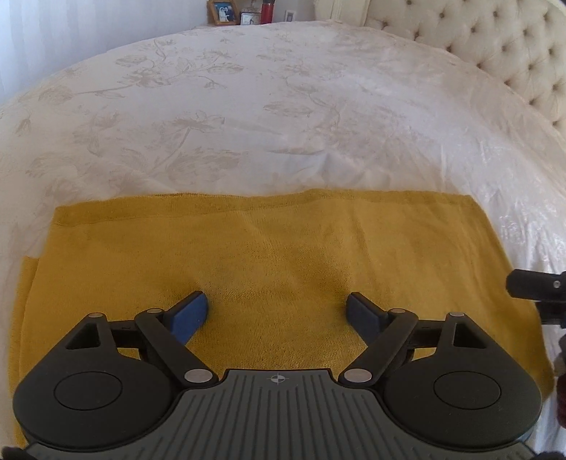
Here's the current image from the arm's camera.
I need to know: is the white bedspread seen at <280, 119> nearer the camera than the surface at <411, 71> is? True or false?
Answer:
True
What's the z-distance of the mustard-yellow knit garment seen at <280, 246> from the camera?
Answer:
163 mm
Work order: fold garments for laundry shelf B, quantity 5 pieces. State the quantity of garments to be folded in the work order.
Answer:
5 pieces
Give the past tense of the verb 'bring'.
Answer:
Brought
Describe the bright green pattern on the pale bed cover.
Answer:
The pale bed cover has no bright green pattern; its faint design is in whitish and beige tones.
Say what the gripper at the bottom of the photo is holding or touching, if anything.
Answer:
Its finger tips appear to be touching the mustard-yellow fabric.
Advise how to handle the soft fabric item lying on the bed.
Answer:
Pinch an edge gently and lift slowly.
Say the depth of the spot seen at <267, 10>.
Answer:
974 mm
